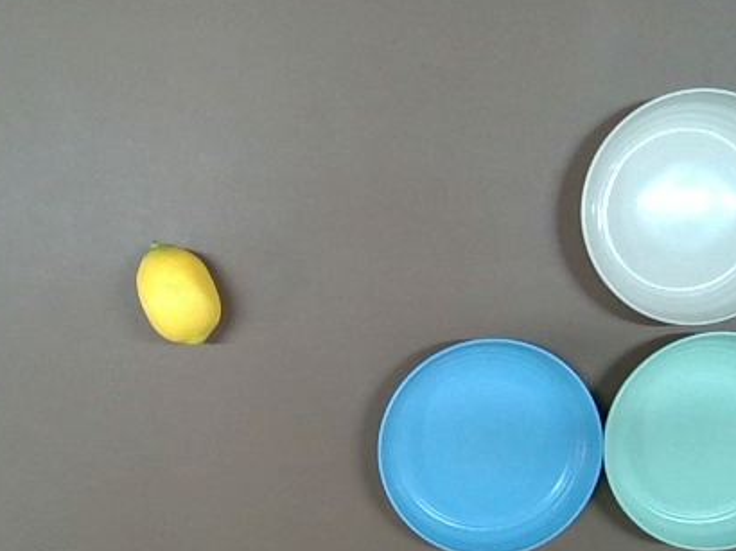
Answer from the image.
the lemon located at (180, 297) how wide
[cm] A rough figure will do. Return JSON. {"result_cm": 6}
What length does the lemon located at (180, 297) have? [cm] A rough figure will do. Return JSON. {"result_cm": 9}
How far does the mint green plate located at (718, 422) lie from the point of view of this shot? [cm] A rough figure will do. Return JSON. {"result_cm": 62}
